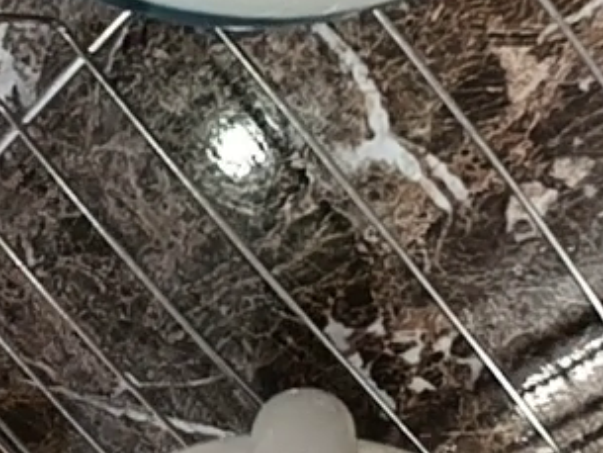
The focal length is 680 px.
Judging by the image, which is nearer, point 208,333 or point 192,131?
point 192,131

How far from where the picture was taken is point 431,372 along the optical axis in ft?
0.65

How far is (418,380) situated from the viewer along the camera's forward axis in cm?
19.9

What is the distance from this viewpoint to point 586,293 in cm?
17.7

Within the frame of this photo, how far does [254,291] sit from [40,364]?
0.10m

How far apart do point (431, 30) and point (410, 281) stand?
0.07 metres

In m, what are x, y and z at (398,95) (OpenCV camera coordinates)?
(0.025, -0.033, 0.169)

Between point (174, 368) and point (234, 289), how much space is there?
4.0 cm

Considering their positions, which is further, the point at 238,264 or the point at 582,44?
the point at 238,264

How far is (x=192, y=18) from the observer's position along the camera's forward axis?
8.5 centimetres

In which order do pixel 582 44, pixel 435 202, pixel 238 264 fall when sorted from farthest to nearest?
pixel 238 264 → pixel 435 202 → pixel 582 44

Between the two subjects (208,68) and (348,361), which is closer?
(208,68)

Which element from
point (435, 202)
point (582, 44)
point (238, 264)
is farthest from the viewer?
point (238, 264)

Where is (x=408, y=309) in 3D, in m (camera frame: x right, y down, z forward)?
(0.030, 0.024, 0.191)

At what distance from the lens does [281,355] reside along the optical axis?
0.679ft

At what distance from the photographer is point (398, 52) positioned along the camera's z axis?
0.541ft

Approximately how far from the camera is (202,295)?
0.21 m

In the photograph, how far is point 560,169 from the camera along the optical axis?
166mm

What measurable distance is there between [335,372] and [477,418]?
4.6cm

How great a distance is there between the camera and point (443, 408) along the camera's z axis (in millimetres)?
201

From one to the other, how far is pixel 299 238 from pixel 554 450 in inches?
4.15

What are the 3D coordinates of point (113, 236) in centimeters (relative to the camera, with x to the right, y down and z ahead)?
(-5.8, 0.4, 20.5)
